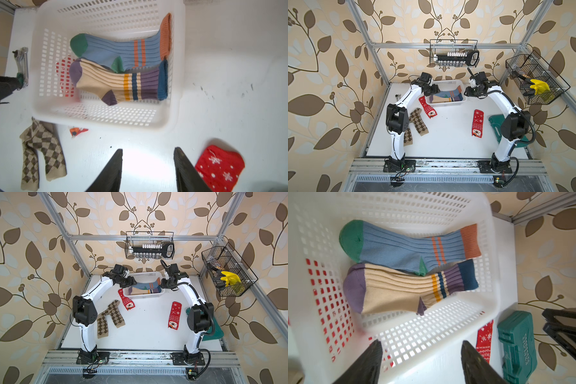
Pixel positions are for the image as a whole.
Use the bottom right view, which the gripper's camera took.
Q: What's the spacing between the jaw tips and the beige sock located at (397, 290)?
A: Close to 0.150 meters.
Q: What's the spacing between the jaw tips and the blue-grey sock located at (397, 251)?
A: Close to 0.179 meters.
